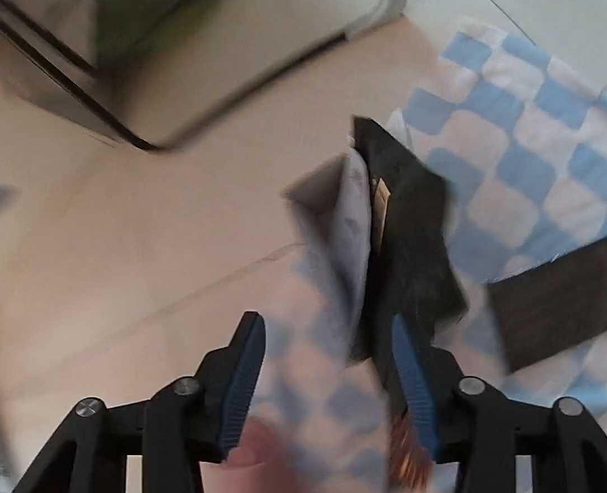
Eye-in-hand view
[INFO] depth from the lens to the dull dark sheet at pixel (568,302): 24.8 cm
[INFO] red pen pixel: Not in frame
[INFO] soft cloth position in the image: (587,152)
